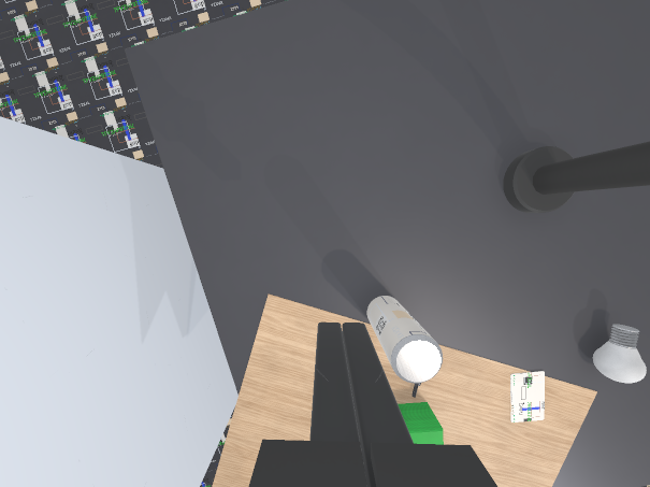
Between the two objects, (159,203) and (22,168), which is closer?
(22,168)

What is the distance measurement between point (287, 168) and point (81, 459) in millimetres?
578

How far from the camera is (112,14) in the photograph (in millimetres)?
1088

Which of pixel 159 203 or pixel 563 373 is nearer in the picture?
pixel 563 373

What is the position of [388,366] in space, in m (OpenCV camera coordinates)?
(0.100, 0.195, 0.392)

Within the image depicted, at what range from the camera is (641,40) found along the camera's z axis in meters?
0.353

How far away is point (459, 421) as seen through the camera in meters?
0.405

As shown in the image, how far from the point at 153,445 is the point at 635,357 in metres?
0.876

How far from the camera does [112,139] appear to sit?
44.96 inches

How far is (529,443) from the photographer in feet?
1.355

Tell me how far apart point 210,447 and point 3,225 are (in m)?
0.725

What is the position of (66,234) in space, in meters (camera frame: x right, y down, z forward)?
(-0.499, -0.017, 0.456)

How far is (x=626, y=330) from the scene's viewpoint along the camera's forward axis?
1.185 feet

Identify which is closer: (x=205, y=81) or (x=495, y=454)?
(x=205, y=81)

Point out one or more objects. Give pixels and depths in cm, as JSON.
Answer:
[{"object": "can", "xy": [404, 341], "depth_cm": 24.8}, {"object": "bulb", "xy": [621, 356], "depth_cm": 36.1}, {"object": "card", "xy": [528, 397], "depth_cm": 40.3}]

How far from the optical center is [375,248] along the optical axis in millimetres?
372

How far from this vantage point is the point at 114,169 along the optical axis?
0.619 m

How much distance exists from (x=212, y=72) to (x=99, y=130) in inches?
49.11
